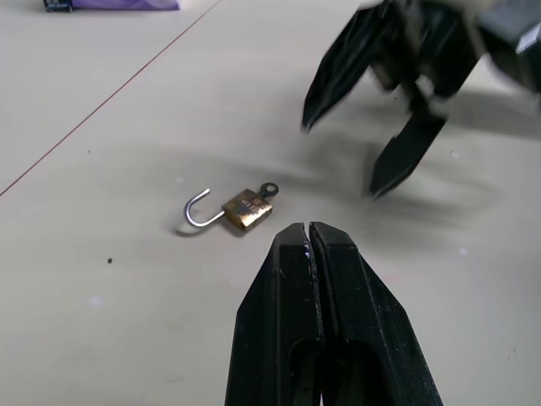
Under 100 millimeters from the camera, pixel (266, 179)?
Nope
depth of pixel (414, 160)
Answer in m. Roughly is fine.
Close to 0.20 meters.
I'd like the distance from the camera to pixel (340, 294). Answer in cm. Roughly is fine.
Around 6 centimeters.
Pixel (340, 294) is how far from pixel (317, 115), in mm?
About 131 millimeters apart.
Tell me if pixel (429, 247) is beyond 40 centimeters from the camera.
Nope
